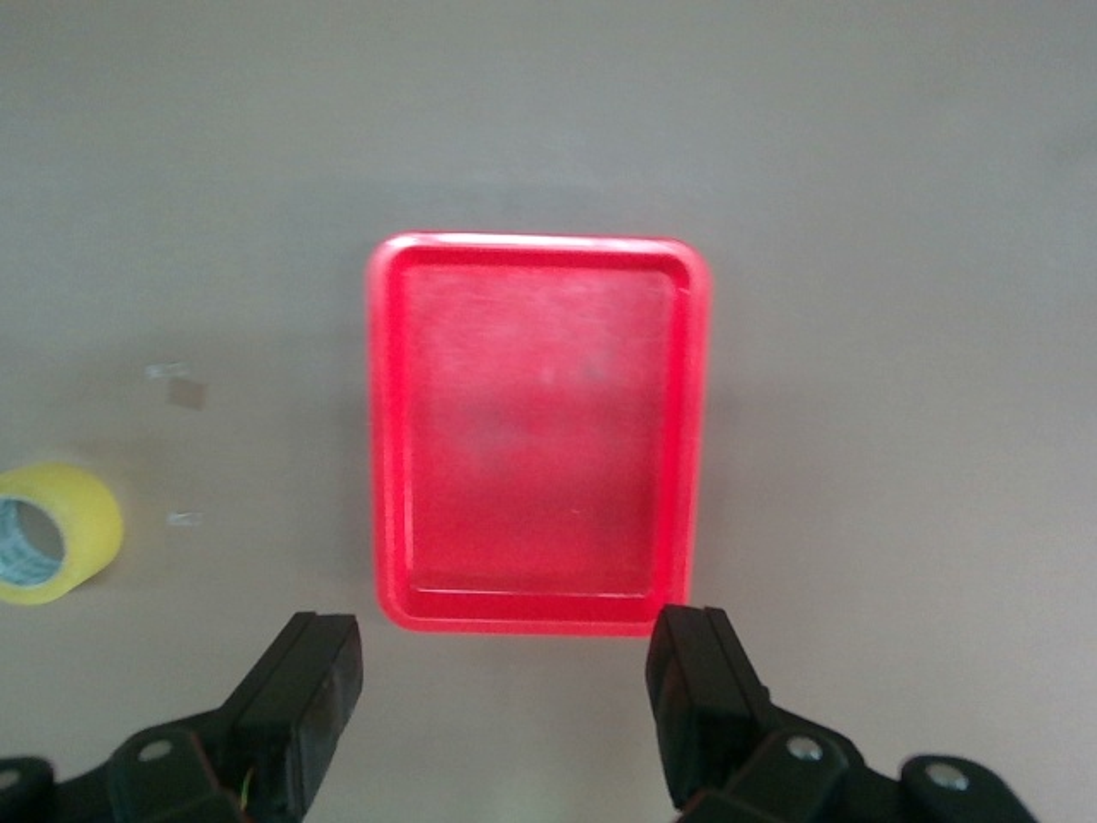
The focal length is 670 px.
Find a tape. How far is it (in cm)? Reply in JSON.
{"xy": [65, 492], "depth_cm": 54.5}
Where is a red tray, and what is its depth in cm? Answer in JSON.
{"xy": [539, 360], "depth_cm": 55.1}
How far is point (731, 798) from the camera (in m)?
0.119
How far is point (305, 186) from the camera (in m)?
0.527
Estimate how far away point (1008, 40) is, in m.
0.504
